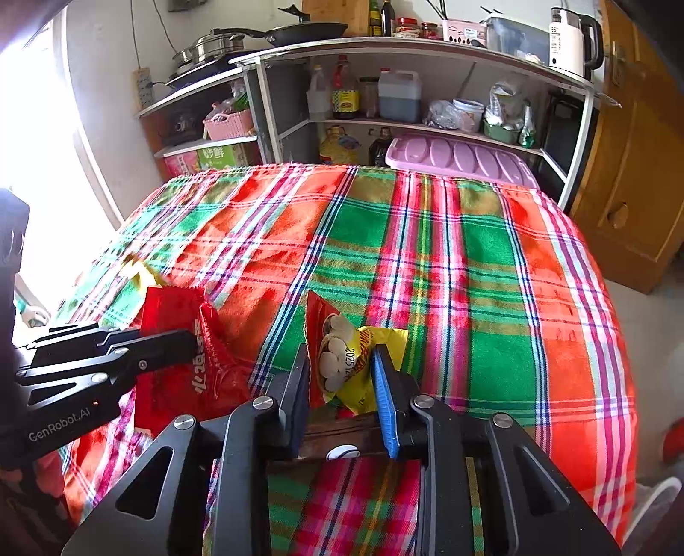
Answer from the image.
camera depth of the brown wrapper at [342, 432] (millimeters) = 103
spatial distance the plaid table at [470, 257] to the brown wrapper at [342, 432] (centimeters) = 15.2
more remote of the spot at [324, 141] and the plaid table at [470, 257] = spot at [324, 141]
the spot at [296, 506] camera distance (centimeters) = 8.8
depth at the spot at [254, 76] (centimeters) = 61.5
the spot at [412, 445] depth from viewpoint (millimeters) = 64
